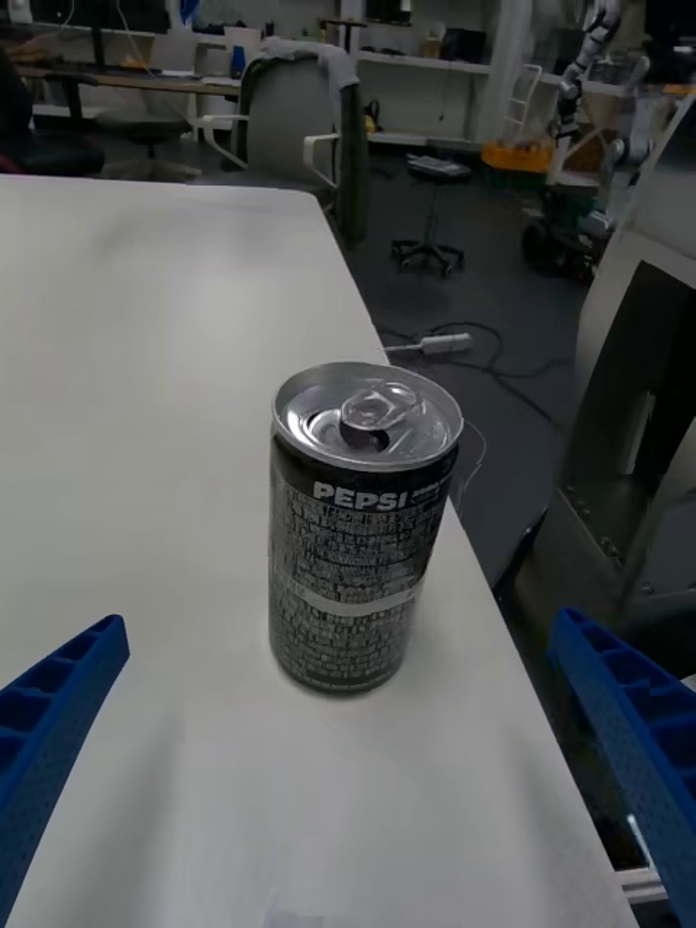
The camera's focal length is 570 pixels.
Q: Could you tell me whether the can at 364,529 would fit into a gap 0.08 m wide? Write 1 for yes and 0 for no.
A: 1
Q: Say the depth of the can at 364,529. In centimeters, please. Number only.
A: 14.8
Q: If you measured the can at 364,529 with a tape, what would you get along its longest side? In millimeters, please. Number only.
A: 111
